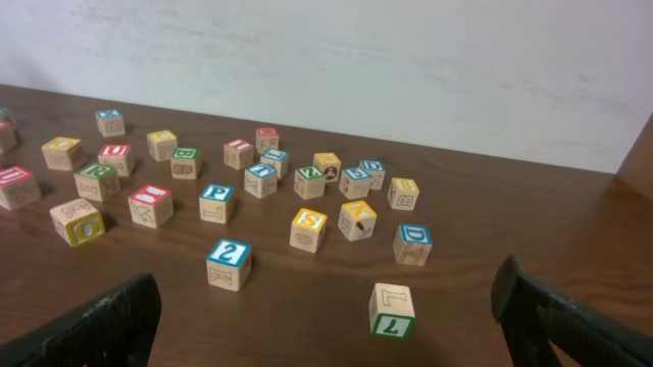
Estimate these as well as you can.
In this picture, how far from the camera is the point at (215, 89) (centimeters)? Roughly is fine.
Answer: Measured from the camera, the point at (215, 89) is 59 cm away.
Report the depth value at the point at (95, 334). [centimeters] Roughly is fine.
Answer: The distance from the camera to the point at (95, 334) is 7 cm.
Out of the point at (174, 90) and the point at (255, 346), which one is the farther away?
Answer: Out of the point at (174, 90) and the point at (255, 346), the one further from the camera is the point at (174, 90).
which one is more distant the point at (441, 256) or the point at (386, 328)
Answer: Between the point at (441, 256) and the point at (386, 328), the greater distance from the camera belongs to the point at (441, 256).
